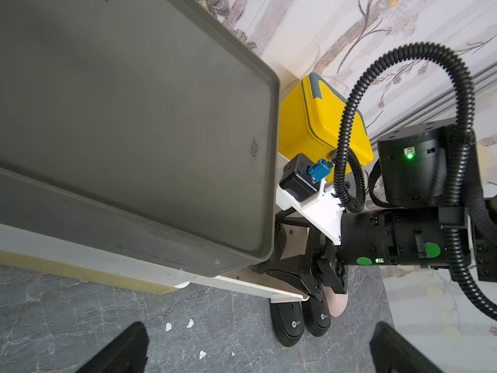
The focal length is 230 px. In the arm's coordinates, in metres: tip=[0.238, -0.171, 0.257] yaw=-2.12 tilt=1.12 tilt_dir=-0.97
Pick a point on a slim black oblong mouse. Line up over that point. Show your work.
Slim black oblong mouse: pixel (287, 317)
Spot straight below the gripper: (208, 335)
Error right in the image: about 0.246 m
Error up in the image: about 0.027 m
Image right, in the arm's axes = (cos(yaw), sin(yaw)) = (cos(-2.12), sin(-2.12)) = (-0.522, -0.853)
Image up, in the arm's axes = (-sin(yaw), cos(yaw)) = (0.853, -0.522)
Move = error right * image right + error up * image up = 0.246 * (-0.522, -0.853) + 0.027 * (0.853, -0.522) = (-0.105, -0.224) m
Target = tip + move = (0.238, -0.171) + (-0.105, -0.224) = (0.133, -0.395) m
Length of the move = sqrt((-0.105)^2 + (-0.224)^2) = 0.247 m
Already lined up (within 0.02 m)? 0.247 >= 0.02, so no
